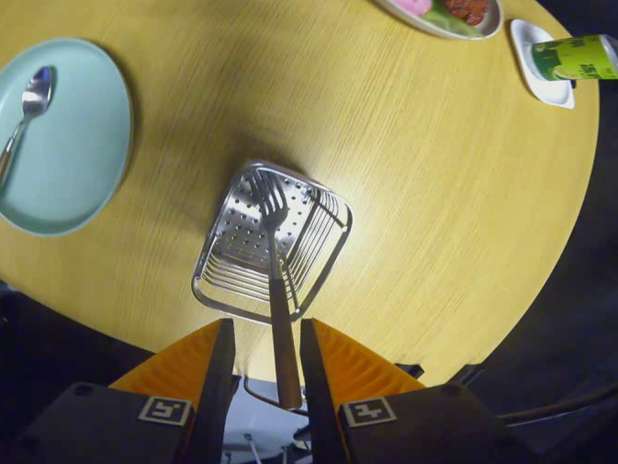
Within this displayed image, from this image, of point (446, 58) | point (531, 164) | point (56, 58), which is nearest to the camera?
point (56, 58)

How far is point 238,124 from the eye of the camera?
234mm

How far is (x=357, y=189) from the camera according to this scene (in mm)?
269

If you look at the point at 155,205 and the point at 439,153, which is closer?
the point at 155,205

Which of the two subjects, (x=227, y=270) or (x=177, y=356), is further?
(x=227, y=270)

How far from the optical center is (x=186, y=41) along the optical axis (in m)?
0.199

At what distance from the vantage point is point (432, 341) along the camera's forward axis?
0.360 metres

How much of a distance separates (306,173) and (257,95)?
0.293ft

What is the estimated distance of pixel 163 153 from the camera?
23.0cm

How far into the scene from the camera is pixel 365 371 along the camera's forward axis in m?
0.100

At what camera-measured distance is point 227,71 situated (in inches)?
8.53

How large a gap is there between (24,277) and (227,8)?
16.02 inches

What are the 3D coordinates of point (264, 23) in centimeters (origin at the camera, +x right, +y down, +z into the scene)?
(-3.4, -21.3, 20.5)

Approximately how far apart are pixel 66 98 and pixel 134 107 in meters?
0.077

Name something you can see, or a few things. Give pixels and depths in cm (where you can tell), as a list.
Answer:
- worktop [414, 161]: 27.0 cm
- spoon [36, 95]: 16.3 cm
- wire cutlery holder [313, 234]
- plate [84, 142]: 20.4 cm
- fork [276, 271]

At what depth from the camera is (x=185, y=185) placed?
243mm

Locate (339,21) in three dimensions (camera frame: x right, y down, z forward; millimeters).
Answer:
(36, -223, 215)

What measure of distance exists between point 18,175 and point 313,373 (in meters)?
0.335
